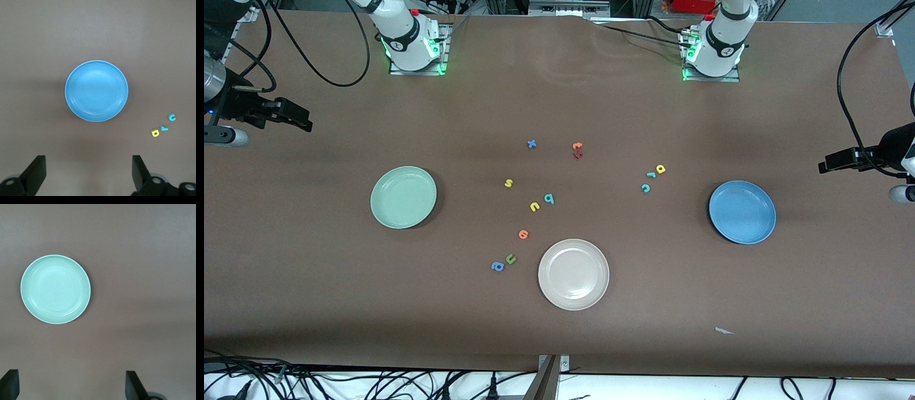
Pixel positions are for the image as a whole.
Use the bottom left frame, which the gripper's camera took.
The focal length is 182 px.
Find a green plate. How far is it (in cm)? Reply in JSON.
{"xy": [55, 289], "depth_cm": 53.4}
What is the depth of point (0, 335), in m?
0.577
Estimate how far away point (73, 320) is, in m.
0.566
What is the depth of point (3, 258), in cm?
51.5
